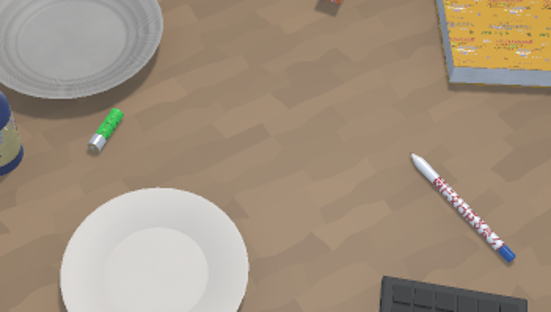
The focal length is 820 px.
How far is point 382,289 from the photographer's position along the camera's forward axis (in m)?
0.756

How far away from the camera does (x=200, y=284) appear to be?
2.481 feet

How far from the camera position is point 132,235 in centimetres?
78.0

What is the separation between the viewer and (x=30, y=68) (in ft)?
2.911

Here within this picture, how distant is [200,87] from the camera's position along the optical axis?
891mm

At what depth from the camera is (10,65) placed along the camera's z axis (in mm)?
879

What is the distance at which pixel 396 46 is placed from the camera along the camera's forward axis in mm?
942
